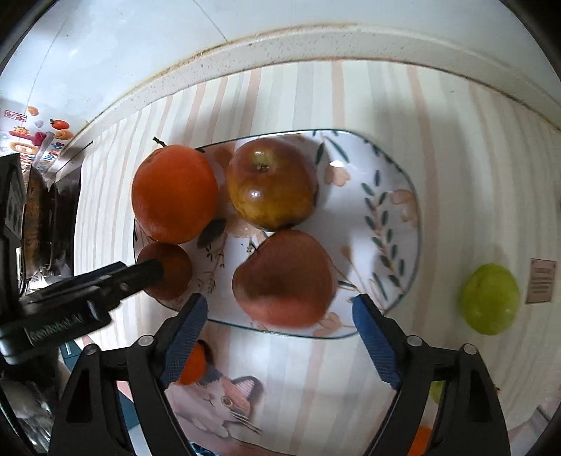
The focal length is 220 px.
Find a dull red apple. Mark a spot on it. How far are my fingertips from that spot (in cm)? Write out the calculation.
Where the fingertips would meet: pixel (280, 298), depth ≈ 12.9 cm
Dull red apple: pixel (284, 278), depth ≈ 12.1 cm
Ahead = object depth - fingertip depth = 12.1 - 12.9 = -0.8 cm
Right of the fingertips ≈ 0.2 cm
Down from the fingertips ≈ -1.4 cm
Straight-line distance = √(ahead² + right² + down²) = √((-0.8)² + 0.2² + (-1.4)²) = 1.6 cm
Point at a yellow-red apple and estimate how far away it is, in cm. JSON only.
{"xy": [271, 182], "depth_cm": 12.4}
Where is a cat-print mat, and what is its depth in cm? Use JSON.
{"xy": [224, 403], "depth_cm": 20.0}
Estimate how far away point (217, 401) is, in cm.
20.3
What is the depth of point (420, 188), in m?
0.152
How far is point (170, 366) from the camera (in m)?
0.066
